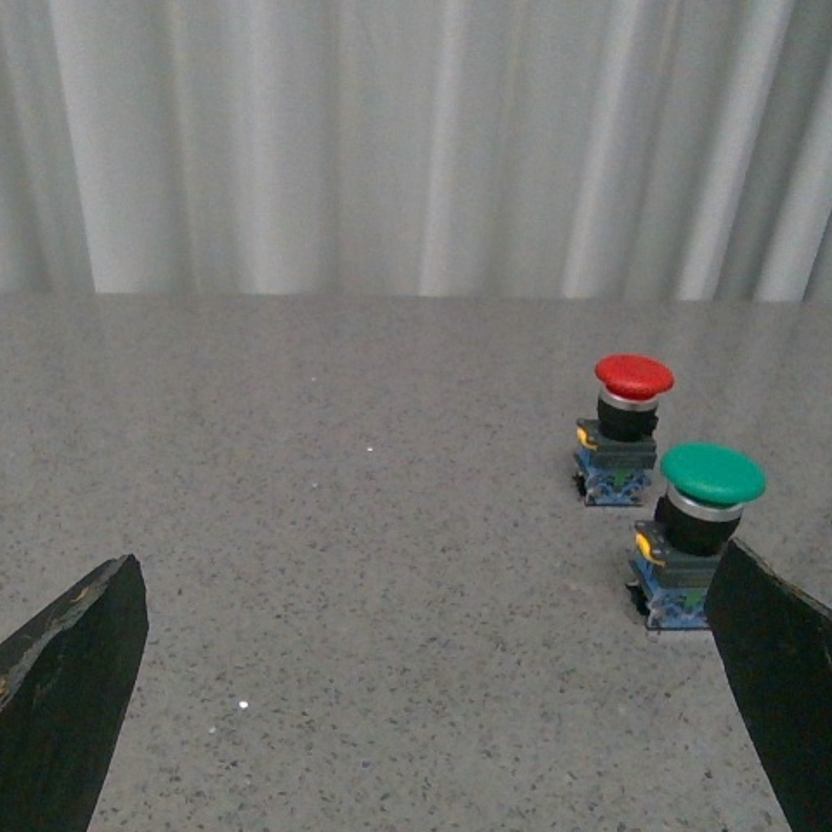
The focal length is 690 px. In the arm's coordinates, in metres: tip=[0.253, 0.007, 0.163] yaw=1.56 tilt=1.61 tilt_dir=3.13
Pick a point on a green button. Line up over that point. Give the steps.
Green button: at (697, 529)
Spot straight below the gripper: below the image
Gap right in the image ≈ 0.129 m
Gap up in the image ≈ 0.141 m
Image right, in the arm's axes = (cos(yaw), sin(yaw)) = (cos(1.56), sin(1.56)) = (0.011, 1.000)
Image up, in the arm's axes = (-sin(yaw), cos(yaw)) = (-1.000, 0.011)
Move = gap right * image right + gap up * image up = 0.129 * (0.011, 1.000) + 0.141 * (-1.000, 0.011) = (-0.140, 0.131) m
Goal = tip + move = (0.253, 0.007) + (-0.140, 0.131) = (0.113, 0.138) m
Length of the move = sqrt((-0.140)^2 + 0.131^2) = 0.192 m
Already lined up (within 0.02 m)? 0.192 >= 0.02, so no
